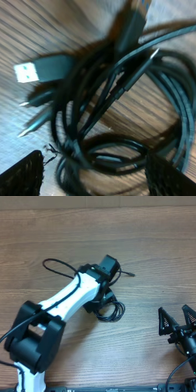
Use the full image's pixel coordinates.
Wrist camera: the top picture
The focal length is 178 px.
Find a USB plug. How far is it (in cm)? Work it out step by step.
Pixel: (26, 72)
Edge pixels: (15, 74), (75, 63)
Apparent span = sqrt((75 - 15)^2 + (74 - 63)^2) = 61 px
Real span ≈ 4.3 cm
Distance = focal length * real span / apparent span = 178 * 4.3 / 61 = 12.5 cm
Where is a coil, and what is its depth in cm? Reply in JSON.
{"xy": [129, 109], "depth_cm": 13.7}
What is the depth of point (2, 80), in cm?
12.4
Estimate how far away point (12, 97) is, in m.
0.129
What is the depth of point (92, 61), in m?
0.115
